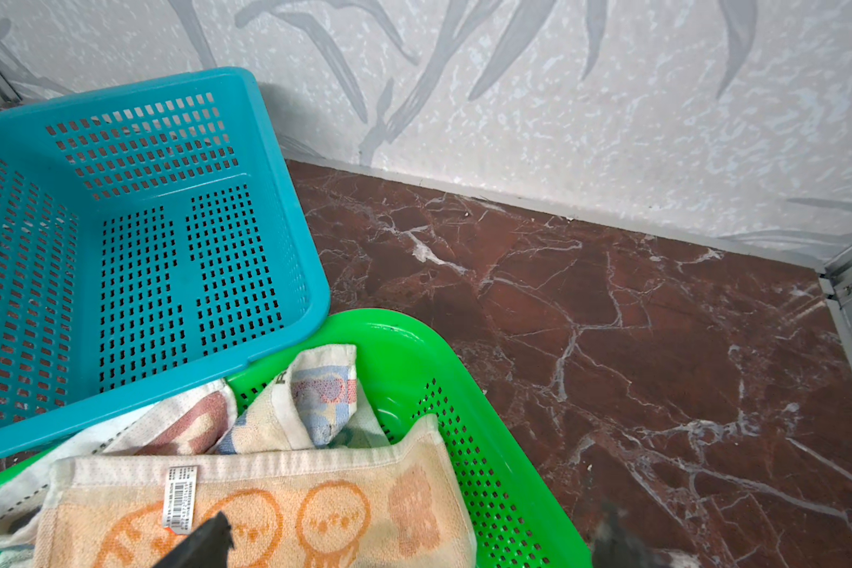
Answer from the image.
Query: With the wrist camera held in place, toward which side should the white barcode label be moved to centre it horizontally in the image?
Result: Right.
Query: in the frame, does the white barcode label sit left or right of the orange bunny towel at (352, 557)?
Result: Left.
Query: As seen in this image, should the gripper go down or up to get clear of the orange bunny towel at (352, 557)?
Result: Up.
